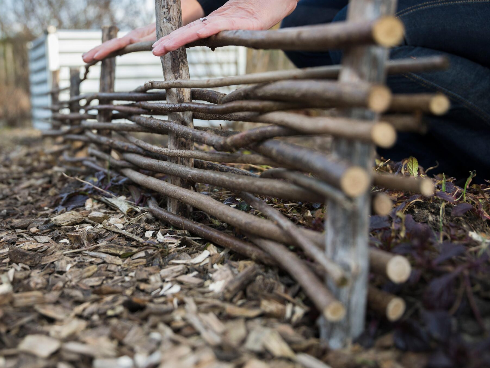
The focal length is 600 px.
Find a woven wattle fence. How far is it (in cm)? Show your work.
Location: (270, 145)
Endpoints: (55, 88), (432, 193)
Apparent span = √((432 − 55)² + (193 − 88)²) = 391 px
Real span ≈ 46.8 cm
Distance from the camera = focal length × real span ÷ apparent span = 600 × 46.8 ÷ 391 = 71.8 cm
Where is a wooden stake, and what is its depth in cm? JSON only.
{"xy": [357, 154], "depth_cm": 64.1}
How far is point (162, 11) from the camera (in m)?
0.97
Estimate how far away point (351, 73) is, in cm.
64.4
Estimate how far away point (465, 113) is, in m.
1.04
